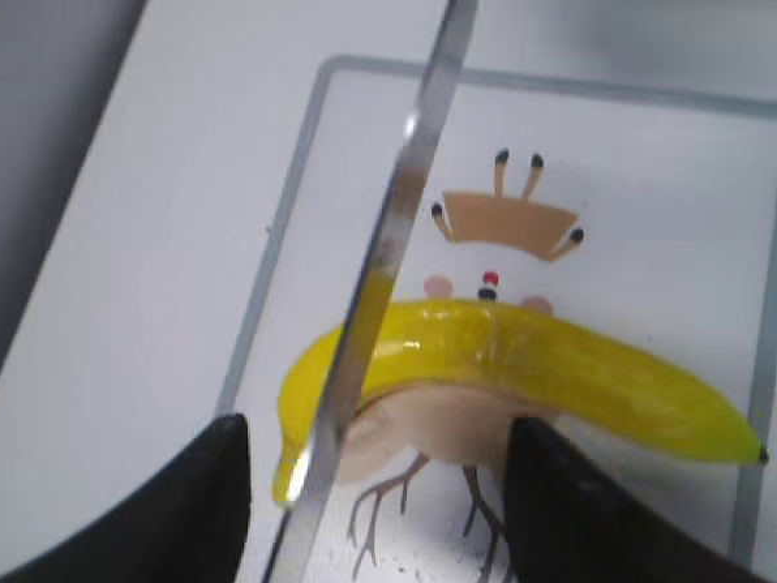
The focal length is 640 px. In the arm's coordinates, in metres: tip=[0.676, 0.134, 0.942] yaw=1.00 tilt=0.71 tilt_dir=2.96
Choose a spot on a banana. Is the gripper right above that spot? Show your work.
Banana: pixel (570, 371)
Spot straight below the gripper: (487, 479)
Error right in the picture ≈ 0.035 m
Error up in the picture ≈ 0.039 m
Picture right, in the arm's axes = (cos(yaw), sin(yaw)) = (cos(1.00), sin(1.00)) = (0.540, 0.841)
Picture up, in the arm's axes = (-sin(yaw), cos(yaw)) = (-0.841, 0.540)
Move = error right · picture right + error up · picture up = 0.035 · (0.540, 0.841) + 0.039 · (-0.841, 0.540) = (-0.014, 0.050) m
Goal = tip + move = (0.676, 0.134) + (-0.014, 0.050) = (0.662, 0.184) m
Length of the move = √((-0.014)² + 0.050²) = 0.052 m
Lined up (within 0.02 m)? 0.052 ≥ 0.02, so no
